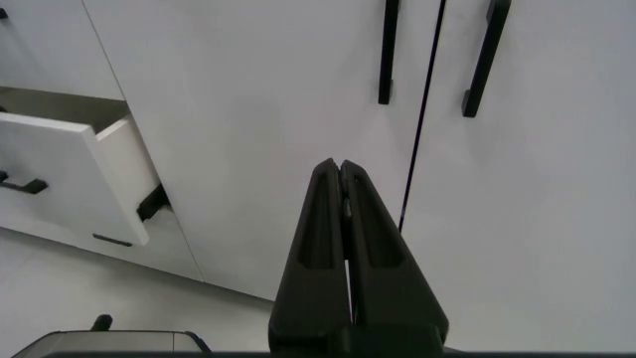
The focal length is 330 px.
more distant: point <553, 70> or point <265, 152>: Point <265, 152>
lens-to-point <631, 163> distance: 30.7 cm
point <270, 37> z distance from camera: 33.0 cm
lens-to-point <60, 104> distance: 49.5 cm
point <514, 65> camera distance: 28.3 cm
